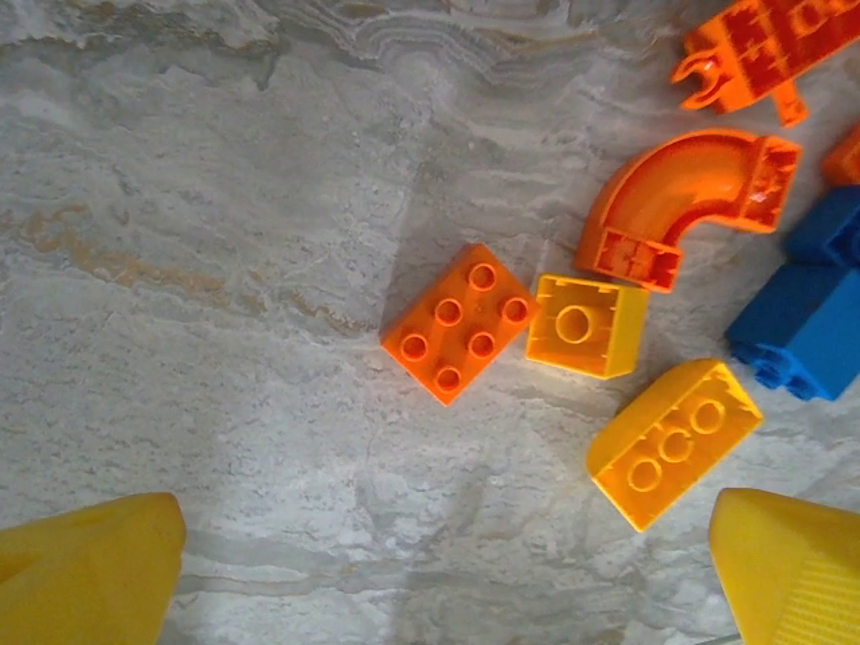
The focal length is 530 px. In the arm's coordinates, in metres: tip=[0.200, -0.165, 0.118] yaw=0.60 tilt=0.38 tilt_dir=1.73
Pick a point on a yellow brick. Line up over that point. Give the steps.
Yellow brick: pixel (586, 328)
Spot straight below the gripper: (395, 388)
Error right in the picture: about 0.064 m
Error up in the picture: about 0.023 m
Picture right, in the arm's axes = (cos(yaw), sin(yaw)) = (cos(0.60), sin(0.60)) = (0.825, 0.565)
Picture up, in the arm's axes = (-sin(yaw), cos(yaw)) = (-0.565, 0.825)
Move = error right * picture right + error up * picture up = 0.064 * (0.825, 0.565) + 0.023 * (-0.565, 0.825) = (0.040, 0.055) m
New position = tip + move = (0.200, -0.165) + (0.040, 0.055) = (0.240, -0.110) m
Length of the move = sqrt(0.040^2 + 0.055^2) = 0.068 m
Lined up already (within 0.02 m)? 0.068 >= 0.02, so no
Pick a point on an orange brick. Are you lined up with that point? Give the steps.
Orange brick: pixel (466, 316)
Spot straight below the gripper: (395, 388)
Error right in the picture: about 0.023 m
Error up in the picture: about 0.028 m
Picture right, in the arm's axes = (cos(yaw), sin(yaw)) = (cos(0.60), sin(0.60)) = (0.825, 0.565)
Picture up, in the arm's axes = (-sin(yaw), cos(yaw)) = (-0.565, 0.825)
Move = error right * picture right + error up * picture up = 0.023 * (0.825, 0.565) + 0.028 * (-0.565, 0.825) = (0.003, 0.036) m
New position = tip + move = (0.200, -0.165) + (0.003, 0.036) = (0.203, -0.129) m
Length of the move = sqrt(0.003^2 + 0.036^2) = 0.036 m
Lined up (within 0.02 m)? 0.036 >= 0.02, so no
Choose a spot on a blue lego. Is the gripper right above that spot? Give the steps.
Blue lego: pixel (796, 335)
Spot straight below the gripper: (395, 388)
Error right in the picture: about 0.138 m
Error up in the picture: about 0.021 m
Picture right, in the arm's axes = (cos(yaw), sin(yaw)) = (cos(0.60), sin(0.60)) = (0.825, 0.565)
Picture up, in the arm's axes = (-sin(yaw), cos(yaw)) = (-0.565, 0.825)
Move = error right * picture right + error up * picture up = 0.138 * (0.825, 0.565) + 0.021 * (-0.565, 0.825) = (0.102, 0.095) m
New position = tip + move = (0.200, -0.165) + (0.102, 0.095) = (0.302, -0.070) m
Length of the move = sqrt(0.102^2 + 0.095^2) = 0.139 m
Lined up (within 0.02 m)? 0.139 >= 0.02, so no
